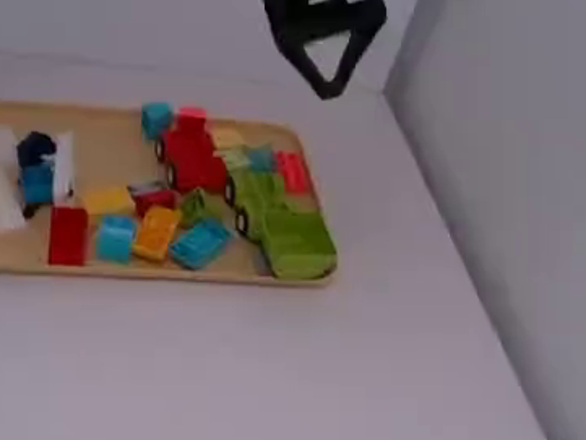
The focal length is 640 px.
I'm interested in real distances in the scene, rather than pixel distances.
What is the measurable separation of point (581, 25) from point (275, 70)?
0.404 metres

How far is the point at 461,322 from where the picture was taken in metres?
0.647

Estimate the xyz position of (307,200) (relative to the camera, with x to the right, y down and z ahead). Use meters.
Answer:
(0.015, -0.020, 0.722)

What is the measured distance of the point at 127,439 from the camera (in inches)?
17.86

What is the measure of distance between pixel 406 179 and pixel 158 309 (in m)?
0.386

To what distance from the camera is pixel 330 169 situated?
0.792 meters

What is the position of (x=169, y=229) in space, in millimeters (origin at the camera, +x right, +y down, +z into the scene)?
(-118, 9, 602)

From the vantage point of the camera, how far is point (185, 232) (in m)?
0.623

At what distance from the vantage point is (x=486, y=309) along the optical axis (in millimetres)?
706

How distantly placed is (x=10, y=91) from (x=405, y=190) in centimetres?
48.9

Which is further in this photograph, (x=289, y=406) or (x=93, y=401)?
(x=289, y=406)

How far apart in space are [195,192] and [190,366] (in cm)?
19.6

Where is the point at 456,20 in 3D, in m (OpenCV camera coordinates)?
(0.196, -0.240, 0.832)

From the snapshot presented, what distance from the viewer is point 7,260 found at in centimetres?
54.6

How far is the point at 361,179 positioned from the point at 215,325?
30.8 centimetres

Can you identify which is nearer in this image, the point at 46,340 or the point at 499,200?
the point at 46,340

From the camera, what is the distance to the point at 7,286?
1.739 ft

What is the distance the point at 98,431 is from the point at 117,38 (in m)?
0.559

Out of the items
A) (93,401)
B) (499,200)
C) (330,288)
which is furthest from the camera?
(499,200)

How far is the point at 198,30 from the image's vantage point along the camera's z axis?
855mm

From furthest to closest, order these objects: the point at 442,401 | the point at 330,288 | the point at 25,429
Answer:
the point at 330,288 > the point at 442,401 > the point at 25,429

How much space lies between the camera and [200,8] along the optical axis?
0.836 meters

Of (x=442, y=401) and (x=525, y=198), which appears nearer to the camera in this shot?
(x=442, y=401)
